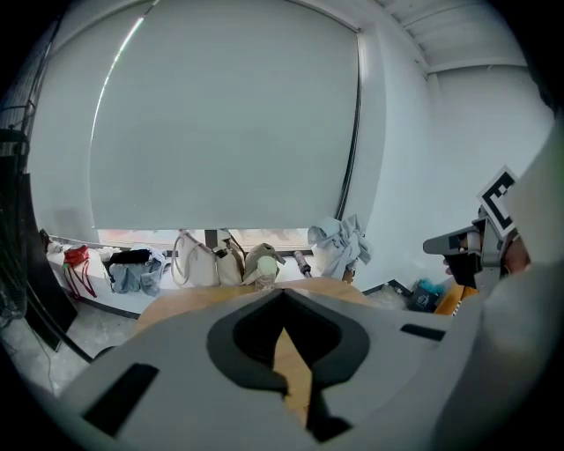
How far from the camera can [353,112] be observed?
0.729 meters

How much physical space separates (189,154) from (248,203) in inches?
16.19

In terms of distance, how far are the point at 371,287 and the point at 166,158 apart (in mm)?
1882

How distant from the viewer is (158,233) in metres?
0.746

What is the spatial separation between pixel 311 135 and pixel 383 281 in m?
1.580

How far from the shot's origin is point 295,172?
30.36 inches

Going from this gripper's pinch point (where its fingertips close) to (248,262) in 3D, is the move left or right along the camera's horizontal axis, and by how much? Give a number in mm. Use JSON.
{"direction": "left", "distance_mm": 183}

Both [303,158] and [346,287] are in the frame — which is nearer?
[346,287]

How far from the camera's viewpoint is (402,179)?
0.754 meters

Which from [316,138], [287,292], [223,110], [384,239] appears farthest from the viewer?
[384,239]

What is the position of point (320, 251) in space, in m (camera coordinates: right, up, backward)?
(0.249, -0.170, -0.857)

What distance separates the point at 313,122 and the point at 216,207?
0.765 m

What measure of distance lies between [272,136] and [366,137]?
0.638 m

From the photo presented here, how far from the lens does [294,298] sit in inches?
3.62

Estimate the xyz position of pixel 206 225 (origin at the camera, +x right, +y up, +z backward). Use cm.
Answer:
(-43.4, 0.0, -70.0)

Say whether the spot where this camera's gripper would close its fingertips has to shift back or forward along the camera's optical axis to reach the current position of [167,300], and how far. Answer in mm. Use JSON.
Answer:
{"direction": "forward", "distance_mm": 299}

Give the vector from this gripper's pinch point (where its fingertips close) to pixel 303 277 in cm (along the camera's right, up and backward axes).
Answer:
(12.1, -26.6, -68.3)

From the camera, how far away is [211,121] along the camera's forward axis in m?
0.518

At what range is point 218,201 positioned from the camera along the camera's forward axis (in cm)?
68.0

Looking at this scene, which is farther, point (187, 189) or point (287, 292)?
point (187, 189)

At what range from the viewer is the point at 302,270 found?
2.676 ft

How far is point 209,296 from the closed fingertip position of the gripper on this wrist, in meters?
0.549

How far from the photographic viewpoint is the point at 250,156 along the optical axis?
654mm

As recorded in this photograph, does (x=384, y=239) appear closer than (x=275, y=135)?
No

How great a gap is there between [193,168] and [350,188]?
101.1 cm

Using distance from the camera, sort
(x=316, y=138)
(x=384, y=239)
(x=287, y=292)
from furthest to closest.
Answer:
(x=384, y=239) > (x=316, y=138) > (x=287, y=292)

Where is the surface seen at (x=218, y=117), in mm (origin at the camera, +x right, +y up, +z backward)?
(-325, 547, -523)
